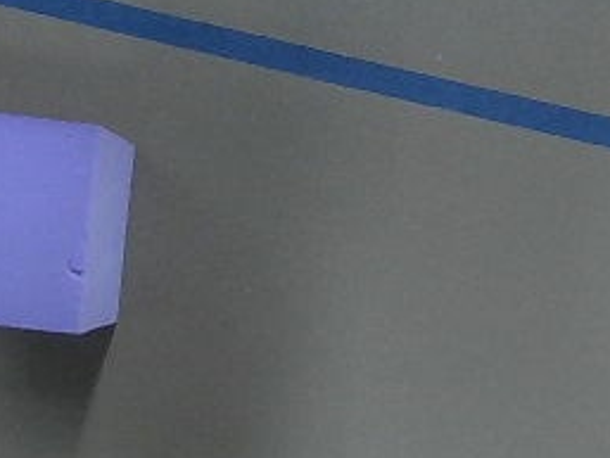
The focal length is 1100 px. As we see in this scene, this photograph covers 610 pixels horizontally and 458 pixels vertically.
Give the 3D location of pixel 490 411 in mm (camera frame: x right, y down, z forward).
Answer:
(62, 61, 369)

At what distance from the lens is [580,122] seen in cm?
37.0

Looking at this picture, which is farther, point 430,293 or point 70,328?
point 430,293

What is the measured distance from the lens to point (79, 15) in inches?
14.65

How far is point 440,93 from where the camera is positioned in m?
0.370

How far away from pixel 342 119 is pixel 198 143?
1.96 inches

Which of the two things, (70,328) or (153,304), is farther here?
(153,304)

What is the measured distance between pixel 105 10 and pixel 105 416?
138 mm

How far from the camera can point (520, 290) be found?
14.54 inches

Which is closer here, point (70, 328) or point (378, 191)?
point (70, 328)

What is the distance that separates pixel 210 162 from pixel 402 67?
7.3 centimetres

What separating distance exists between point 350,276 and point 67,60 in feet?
0.397

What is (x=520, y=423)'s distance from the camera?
14.51 inches

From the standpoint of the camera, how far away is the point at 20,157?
31.1 centimetres

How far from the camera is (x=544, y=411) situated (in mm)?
369

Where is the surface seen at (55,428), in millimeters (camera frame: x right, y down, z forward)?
(-84, 68, 370)

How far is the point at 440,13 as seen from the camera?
1.217 ft

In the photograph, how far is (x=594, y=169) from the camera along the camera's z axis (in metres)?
0.370

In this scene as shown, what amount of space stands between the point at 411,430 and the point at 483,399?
1.03 inches

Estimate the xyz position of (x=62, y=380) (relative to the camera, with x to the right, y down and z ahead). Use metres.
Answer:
(-0.082, 0.052, 0.370)
